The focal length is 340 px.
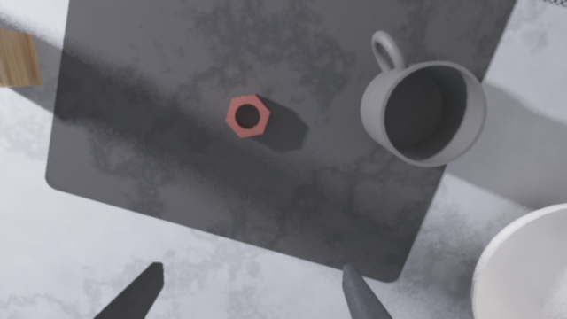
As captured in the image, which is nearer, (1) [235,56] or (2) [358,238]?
(1) [235,56]

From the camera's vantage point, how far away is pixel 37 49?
33.8 cm

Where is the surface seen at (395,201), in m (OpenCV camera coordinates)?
(0.121, 0.046, 0.364)

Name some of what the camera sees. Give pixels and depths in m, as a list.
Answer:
- bowl [524, 269]: 0.376 m
- mug [422, 106]: 0.337 m
- block [18, 60]: 0.316 m
- nut [237, 123]: 0.332 m

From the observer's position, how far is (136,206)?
1.221ft

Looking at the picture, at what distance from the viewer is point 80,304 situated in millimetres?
404

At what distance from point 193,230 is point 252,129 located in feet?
0.456

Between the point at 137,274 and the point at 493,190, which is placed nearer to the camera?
the point at 493,190

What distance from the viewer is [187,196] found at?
0.368 metres

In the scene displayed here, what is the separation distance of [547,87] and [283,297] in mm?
356

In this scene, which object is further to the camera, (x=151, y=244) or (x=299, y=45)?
(x=151, y=244)

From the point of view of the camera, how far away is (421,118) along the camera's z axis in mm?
340

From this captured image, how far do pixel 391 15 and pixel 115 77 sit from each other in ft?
0.916

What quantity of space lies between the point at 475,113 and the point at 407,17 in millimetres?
115

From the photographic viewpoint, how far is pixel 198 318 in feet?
1.327

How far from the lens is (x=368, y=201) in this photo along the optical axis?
1.198ft

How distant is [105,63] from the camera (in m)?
0.338

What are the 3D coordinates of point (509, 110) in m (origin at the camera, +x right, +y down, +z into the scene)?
(0.229, -0.050, 0.341)
